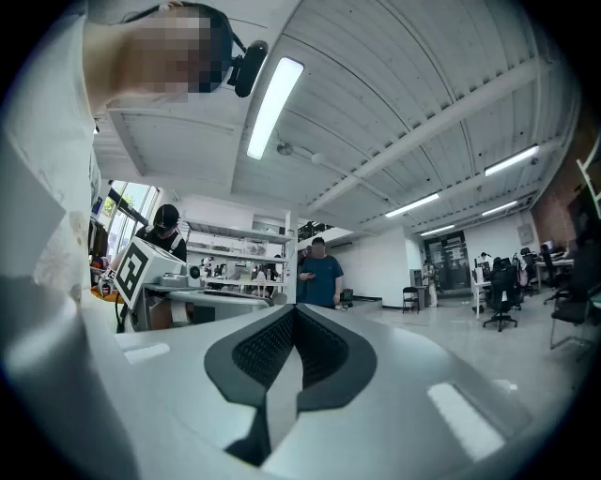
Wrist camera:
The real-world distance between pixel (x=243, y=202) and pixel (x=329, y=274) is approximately 2.36 m.
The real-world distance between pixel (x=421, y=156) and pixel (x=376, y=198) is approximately 1.45 m.
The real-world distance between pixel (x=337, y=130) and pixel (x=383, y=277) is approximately 4.94 m.
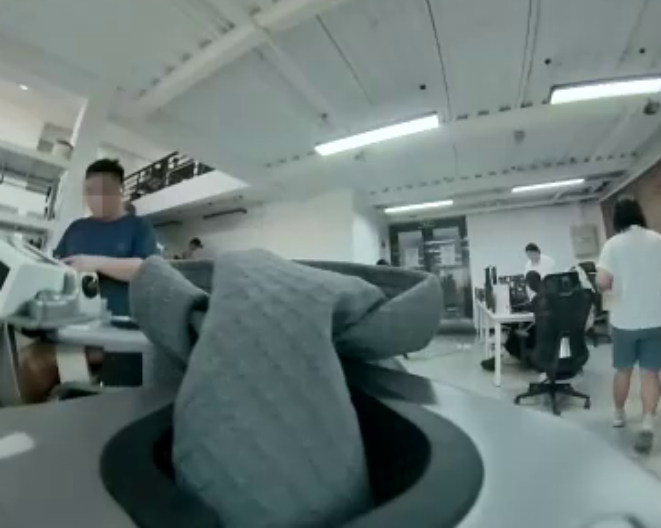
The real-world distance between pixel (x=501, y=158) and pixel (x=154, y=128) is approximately 4.76 m.
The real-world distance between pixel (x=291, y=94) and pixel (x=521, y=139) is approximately 3.11 m.
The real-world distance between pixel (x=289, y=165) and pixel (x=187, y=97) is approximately 1.83 m.
